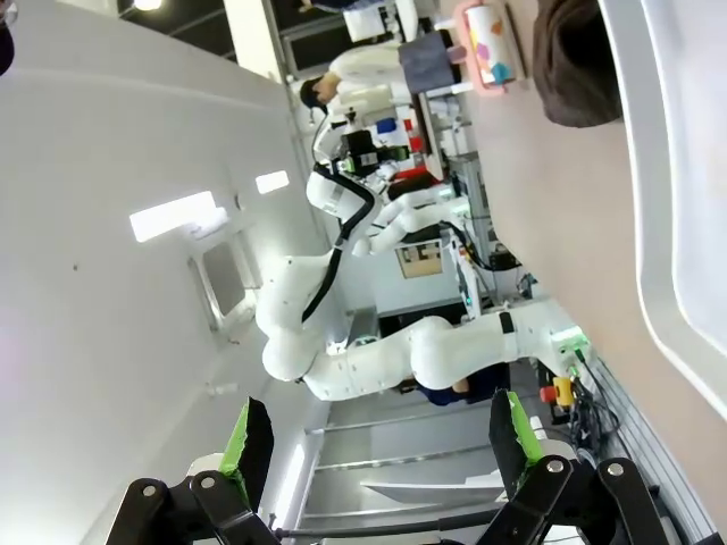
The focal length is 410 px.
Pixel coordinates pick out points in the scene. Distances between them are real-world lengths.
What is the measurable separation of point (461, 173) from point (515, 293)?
0.822 meters

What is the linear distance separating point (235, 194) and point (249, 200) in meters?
0.254

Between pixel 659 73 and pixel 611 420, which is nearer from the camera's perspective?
pixel 659 73

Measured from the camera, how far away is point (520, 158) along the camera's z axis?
60.0 cm

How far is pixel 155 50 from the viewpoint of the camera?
2.564 m

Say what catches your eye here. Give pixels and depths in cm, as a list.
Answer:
- cloth [578,63]: 25.5 cm

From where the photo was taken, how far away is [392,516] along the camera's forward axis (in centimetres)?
295.3

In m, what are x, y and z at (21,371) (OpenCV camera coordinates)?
(-1.389, 0.371, 1.247)

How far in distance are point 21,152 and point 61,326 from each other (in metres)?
0.840

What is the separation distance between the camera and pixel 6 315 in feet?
4.043

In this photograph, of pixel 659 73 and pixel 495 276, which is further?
pixel 495 276

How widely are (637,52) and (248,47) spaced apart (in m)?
5.644

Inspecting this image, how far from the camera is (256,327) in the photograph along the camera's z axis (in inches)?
133.58

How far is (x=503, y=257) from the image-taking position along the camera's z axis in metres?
2.314

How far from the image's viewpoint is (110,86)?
2052 millimetres

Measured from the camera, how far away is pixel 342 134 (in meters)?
0.800

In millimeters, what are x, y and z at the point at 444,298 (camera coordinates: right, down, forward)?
(1123, 236, 5570)

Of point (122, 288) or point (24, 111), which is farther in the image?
point (122, 288)
